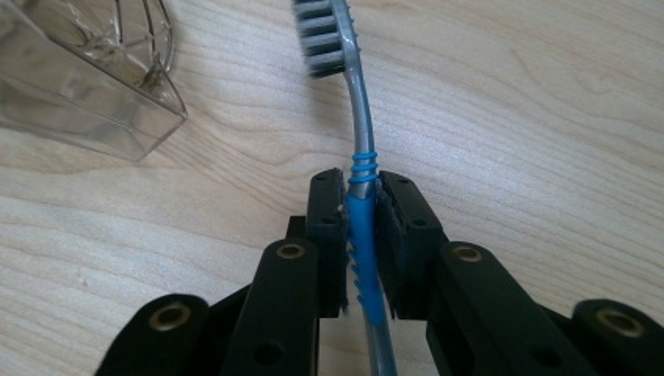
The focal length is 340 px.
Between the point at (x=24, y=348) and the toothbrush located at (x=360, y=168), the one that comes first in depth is the toothbrush located at (x=360, y=168).
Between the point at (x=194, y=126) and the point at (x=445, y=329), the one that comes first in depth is the point at (x=445, y=329).
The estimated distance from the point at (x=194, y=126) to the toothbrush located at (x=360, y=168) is 7 centimetres.
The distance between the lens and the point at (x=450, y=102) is 13 centimetres.
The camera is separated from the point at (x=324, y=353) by 12 centimetres.
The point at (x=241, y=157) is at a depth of 13 centimetres.
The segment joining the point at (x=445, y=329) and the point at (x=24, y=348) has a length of 15 centimetres.
